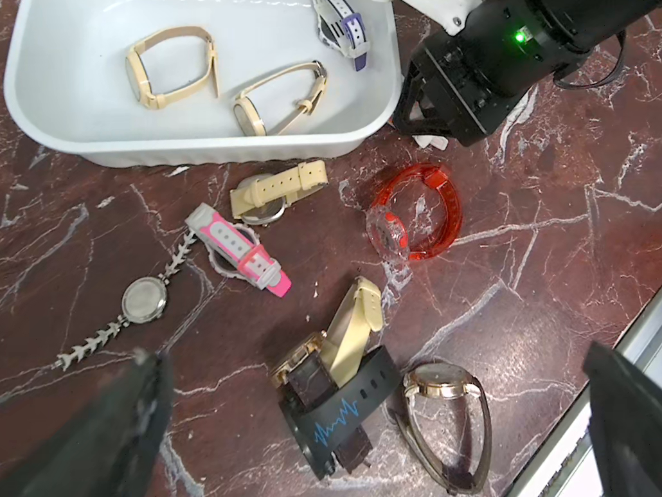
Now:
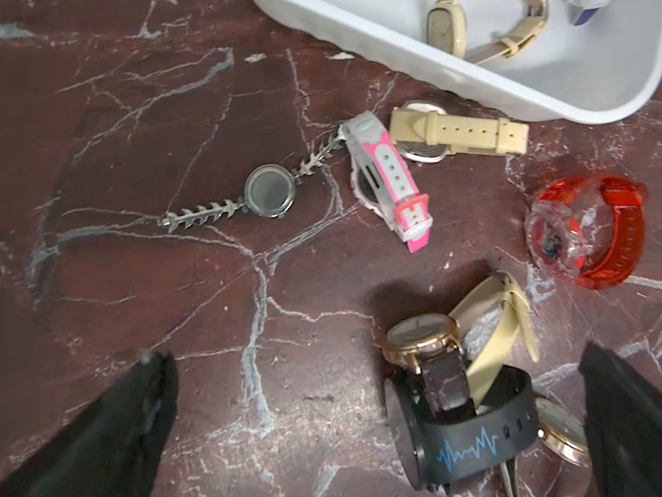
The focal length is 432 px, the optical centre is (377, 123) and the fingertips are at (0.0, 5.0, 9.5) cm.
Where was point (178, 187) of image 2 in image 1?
[65, 331]
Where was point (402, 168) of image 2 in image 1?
[240, 233]
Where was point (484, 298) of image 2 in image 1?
[346, 304]
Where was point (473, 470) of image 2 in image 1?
[345, 436]
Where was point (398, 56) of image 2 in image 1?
[213, 153]
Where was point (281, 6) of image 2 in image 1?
[106, 157]
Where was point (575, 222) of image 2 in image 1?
[406, 214]
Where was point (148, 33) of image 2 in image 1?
[8, 221]
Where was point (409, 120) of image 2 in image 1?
[240, 195]
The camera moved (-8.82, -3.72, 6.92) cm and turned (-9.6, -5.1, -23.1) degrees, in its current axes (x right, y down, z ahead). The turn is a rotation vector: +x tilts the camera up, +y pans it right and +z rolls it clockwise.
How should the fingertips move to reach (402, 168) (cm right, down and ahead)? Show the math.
In image 1: (240, 233)
Lens distortion: small
With the camera's turn undone = (240, 233) rotated by (9.6, 5.1, 23.1) degrees = (266, 107)
Disparity in x = 266 - 402 = -136 px
Pixels from centre = 266 - 377 = -111 px
Depth = (focal length * move right - pixels from centre * move ahead) / disparity = (432 * (-8.82) - (-111) * 6.92) / (-136) = (-3810.24 - (-768.12)) / (-136) = -3042.12 / (-136) = 22.4 cm
Right of the camera ≈ 1.3 cm
Down from the camera ≈ 2.1 cm
Offset = (right, down, depth) - fingertips = (1.3, 2.1, 22.4) - (0.0, 5.0, 9.5) = (1.3, -2.9, 12.9) cm
Between the fingers? no
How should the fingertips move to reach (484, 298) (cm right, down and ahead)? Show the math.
In image 1: (346, 304)
Lens distortion: small
With the camera's turn undone = (346, 304) rotated by (9.6, 5.1, 23.1) degrees = (334, 207)
Disparity in x = 334 - 484 = -150 px
Pixels from centre = 334 - 377 = -43 px
Depth = (focal length * move right - pixels from centre * move ahead) / disparity = (432 * (-8.82) - (-43) * 6.92) / (-150) = (-3810.24 - (-297.56)) / (-150) = -3512.68 / (-150) = 23.4 cm
Right of the camera ≈ 5.8 cm
Down from the camera ≈ 8.8 cm
Offset = (right, down, depth) - fingertips = (5.8, 8.8, 23.4) - (0.0, 5.0, 9.5) = (5.8, 3.8, 13.9) cm
Between the fingers? no
